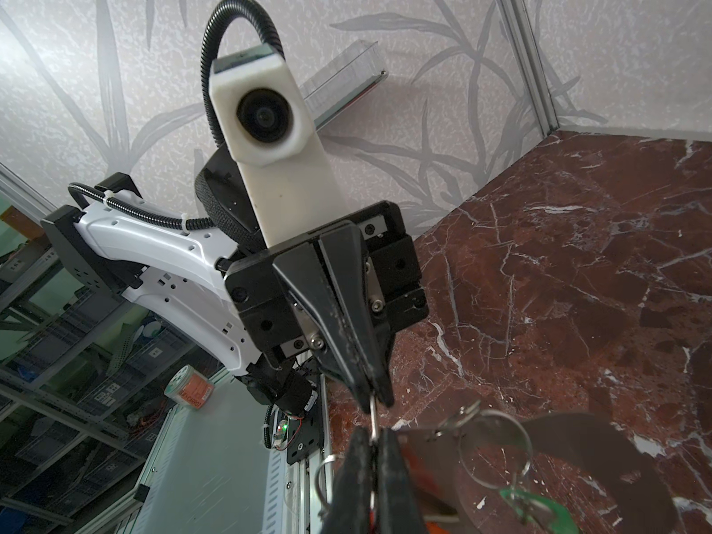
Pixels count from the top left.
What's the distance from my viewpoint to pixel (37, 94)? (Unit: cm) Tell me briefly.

Measured from the camera, pixel (37, 94) is 59.6 cm away.

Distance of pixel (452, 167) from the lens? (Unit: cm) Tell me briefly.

From where the picture was taken, pixel (452, 167) is about 76.3 cm away.

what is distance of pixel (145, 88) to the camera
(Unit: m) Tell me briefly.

From the viewpoint of this photo, pixel (145, 88) is 0.615 m away.

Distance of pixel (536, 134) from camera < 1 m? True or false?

true

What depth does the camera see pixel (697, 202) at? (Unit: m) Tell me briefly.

The estimated depth of pixel (697, 202) from the camera is 0.367 m.

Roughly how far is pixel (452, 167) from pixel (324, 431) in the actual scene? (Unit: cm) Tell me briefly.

The actual distance between pixel (452, 167) and pixel (324, 431) is close to 63.7 cm.

